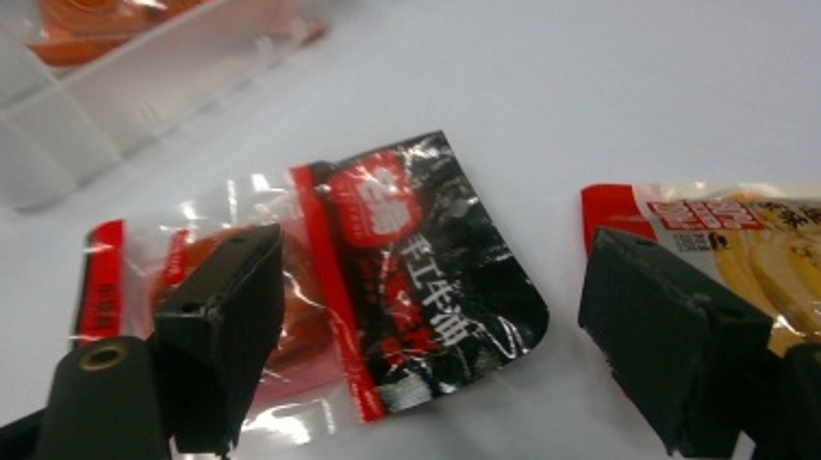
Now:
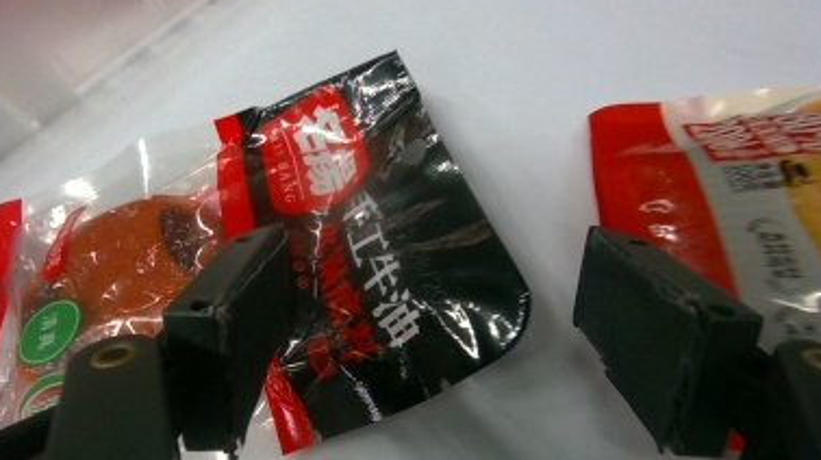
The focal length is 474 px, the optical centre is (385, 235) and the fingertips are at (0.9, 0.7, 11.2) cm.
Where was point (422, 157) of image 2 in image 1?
[465, 212]
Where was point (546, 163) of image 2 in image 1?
[550, 223]
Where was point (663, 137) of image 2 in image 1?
[634, 210]
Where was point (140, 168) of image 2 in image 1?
[228, 202]
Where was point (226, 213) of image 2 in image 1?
[310, 244]
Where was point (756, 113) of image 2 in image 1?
[695, 199]
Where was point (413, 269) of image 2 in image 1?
[462, 291]
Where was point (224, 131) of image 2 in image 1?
[298, 177]
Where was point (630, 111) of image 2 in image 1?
[611, 189]
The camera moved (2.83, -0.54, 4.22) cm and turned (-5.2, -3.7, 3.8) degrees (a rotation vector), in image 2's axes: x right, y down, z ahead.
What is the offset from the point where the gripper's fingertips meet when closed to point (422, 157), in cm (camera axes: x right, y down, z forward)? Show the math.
In image 1: (465, 212)
Lens distortion: small
Corrected for the turn = (465, 212) rotated by (5.2, 3.7, -3.8) degrees = (495, 162)
Parallax in x = 495 - 422 = 73 px
Pixels from centre = 495 - 385 = 110 px
Depth = (focal length * move right - pixels from centre * move ahead) / parallax = (474 * 2.83 - 110 * 4.22) / 73 = (1341.42 - 464.2) / 73 = 877.22 / 73 = 12.0 cm
Right of the camera = (x - centre x) * depth / focal length = (422 - 385) * 12.0 / 474 = 0.9 cm
Down from the camera = (y - centre y) * depth / focal length = (157 - 235) * 12.0 / 474 = -2.0 cm
Offset = (right, down, depth) - fingertips = (0.9, -2.0, 12.0) - (0.9, 0.7, 11.2) = (0.0, -2.7, 0.8) cm
Between the fingers? no
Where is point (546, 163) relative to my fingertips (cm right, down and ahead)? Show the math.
In image 1: (550, 223)
Lens distortion: small
Corrected for the turn = (550, 223) rotated by (5.2, 3.7, -3.8) degrees = (584, 167)
Parallax in x = 584 - 546 = 38 px
Pixels from centre = 584 - 385 = 199 px
Depth = (focal length * move right - pixels from centre * move ahead) / parallax = (474 * 2.83 - 199 * 4.22) / 38 = (1341.42 - 839.78) / 38 = 501.64 / 38 = 13.2 cm
Right of the camera = (x - centre x) * depth / focal length = (546 - 385) * 13.2 / 474 = 4.5 cm
Down from the camera = (y - centre y) * depth / focal length = (163 - 235) * 13.2 / 474 = -2.0 cm
Offset = (right, down, depth) - fingertips = (4.5, -2.0, 13.2) - (0.9, 0.7, 11.2) = (3.6, -2.7, 2.0) cm
Between the fingers? no
